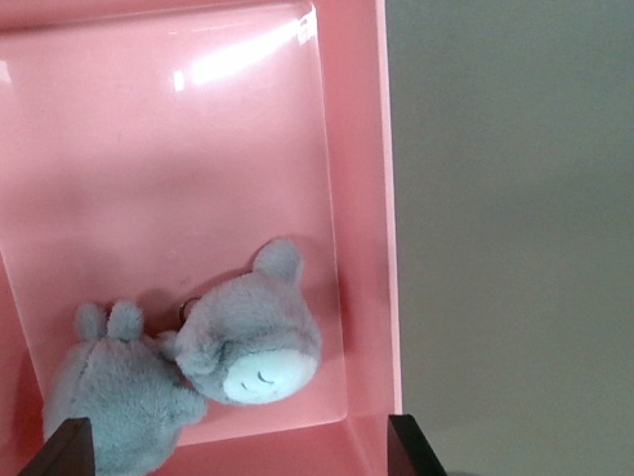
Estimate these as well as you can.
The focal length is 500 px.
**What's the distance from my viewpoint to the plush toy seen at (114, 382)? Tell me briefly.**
About 11.6in from the camera.

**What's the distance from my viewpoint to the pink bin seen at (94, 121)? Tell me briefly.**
About 11.9in from the camera.

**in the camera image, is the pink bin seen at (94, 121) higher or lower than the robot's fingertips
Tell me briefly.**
The pink bin seen at (94, 121) is higher in the camera image.

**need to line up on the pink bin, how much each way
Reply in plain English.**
Needs 3.8in to the left and 4.6in up to point at the pink bin.

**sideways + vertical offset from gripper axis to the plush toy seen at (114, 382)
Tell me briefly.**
Move the gripper 3.3in to the left and 1.5in down.

